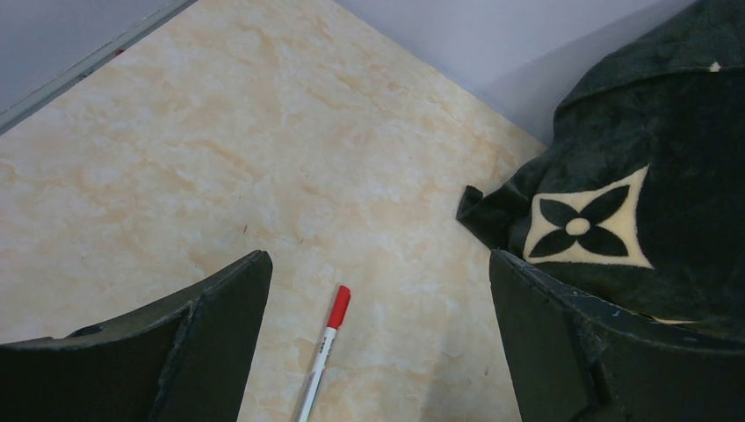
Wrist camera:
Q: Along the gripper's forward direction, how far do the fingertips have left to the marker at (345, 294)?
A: 95 millimeters
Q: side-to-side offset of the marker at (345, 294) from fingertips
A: 32 millimeters to the left
